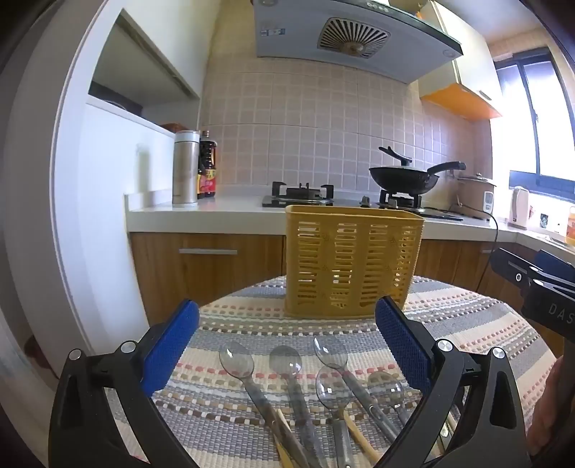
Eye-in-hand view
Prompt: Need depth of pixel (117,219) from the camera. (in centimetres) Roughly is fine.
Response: ~40 centimetres.

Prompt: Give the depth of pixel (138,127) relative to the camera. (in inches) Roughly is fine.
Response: ~17 inches.

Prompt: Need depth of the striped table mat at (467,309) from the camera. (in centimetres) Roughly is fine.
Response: ~27 centimetres.

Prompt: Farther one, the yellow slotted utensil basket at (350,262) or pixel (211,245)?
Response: Pixel (211,245).

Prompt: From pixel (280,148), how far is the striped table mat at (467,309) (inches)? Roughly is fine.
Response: ~39 inches.

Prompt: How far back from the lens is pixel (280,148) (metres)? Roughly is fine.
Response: ~1.00 metres.

